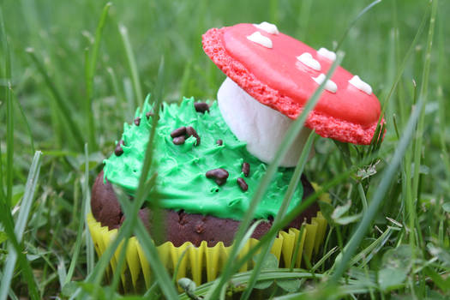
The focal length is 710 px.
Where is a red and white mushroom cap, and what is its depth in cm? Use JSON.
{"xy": [295, 79], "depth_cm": 18.7}
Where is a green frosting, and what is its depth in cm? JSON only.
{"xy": [195, 165], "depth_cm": 19.7}
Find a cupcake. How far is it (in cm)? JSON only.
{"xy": [232, 153], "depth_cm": 20.2}
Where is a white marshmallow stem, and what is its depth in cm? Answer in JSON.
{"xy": [258, 124], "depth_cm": 20.3}
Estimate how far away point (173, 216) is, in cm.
19.2
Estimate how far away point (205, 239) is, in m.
0.191
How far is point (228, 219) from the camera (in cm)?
19.2
